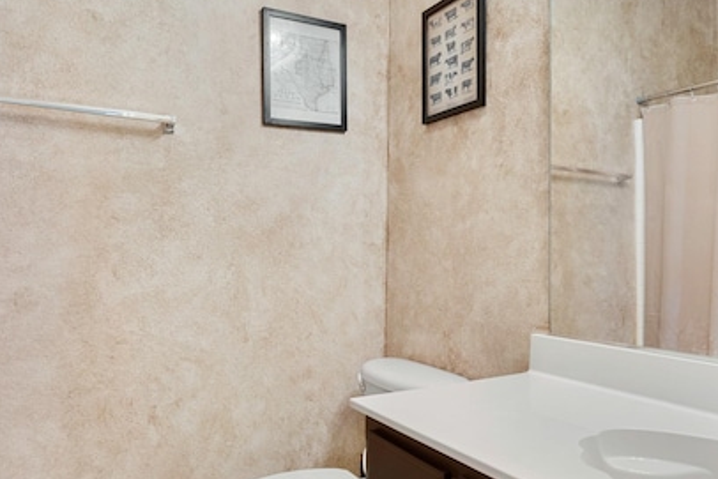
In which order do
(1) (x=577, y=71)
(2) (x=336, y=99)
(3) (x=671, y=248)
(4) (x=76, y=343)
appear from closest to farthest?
(3) (x=671, y=248) < (1) (x=577, y=71) < (4) (x=76, y=343) < (2) (x=336, y=99)

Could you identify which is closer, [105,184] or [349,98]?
[105,184]

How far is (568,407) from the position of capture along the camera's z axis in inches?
38.3

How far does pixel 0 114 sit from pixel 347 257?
108 cm

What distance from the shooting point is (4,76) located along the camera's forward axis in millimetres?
1548

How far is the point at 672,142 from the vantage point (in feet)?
3.35

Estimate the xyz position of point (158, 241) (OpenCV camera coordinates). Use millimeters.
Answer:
(-609, 10, 1674)

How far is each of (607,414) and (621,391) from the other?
0.15 metres

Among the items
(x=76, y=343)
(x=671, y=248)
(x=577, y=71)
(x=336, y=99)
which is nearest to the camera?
(x=671, y=248)

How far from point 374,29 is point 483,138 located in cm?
77

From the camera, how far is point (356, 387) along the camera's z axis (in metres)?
1.93

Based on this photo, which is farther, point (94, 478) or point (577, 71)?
point (94, 478)

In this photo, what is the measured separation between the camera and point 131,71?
1675mm

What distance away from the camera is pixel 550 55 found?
129cm

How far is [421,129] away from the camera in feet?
5.90

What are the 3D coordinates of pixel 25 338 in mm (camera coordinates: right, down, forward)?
(-919, 280, 1536)

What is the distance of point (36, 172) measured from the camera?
156cm

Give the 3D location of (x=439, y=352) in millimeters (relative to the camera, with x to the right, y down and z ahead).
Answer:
(267, 371, 1665)

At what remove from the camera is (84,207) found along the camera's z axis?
1.60 meters

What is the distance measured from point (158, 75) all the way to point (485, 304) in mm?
1223

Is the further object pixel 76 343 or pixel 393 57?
pixel 393 57

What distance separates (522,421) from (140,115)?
4.40ft

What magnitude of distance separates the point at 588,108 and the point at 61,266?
1.48 meters
